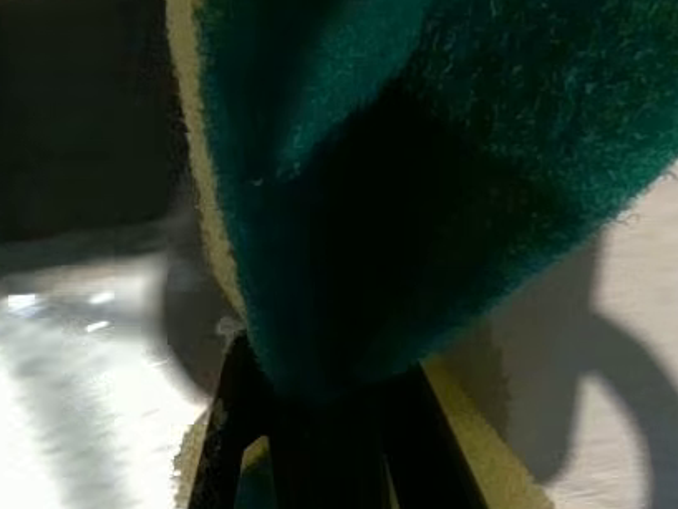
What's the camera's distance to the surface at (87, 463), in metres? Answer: I'd say 0.211m.
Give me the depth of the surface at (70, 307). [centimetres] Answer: The depth is 19.5cm.
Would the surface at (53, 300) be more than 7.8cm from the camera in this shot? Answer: Yes.
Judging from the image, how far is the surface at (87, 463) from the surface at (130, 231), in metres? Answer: Estimated: 0.051m.
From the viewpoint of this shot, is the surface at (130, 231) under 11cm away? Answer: No.
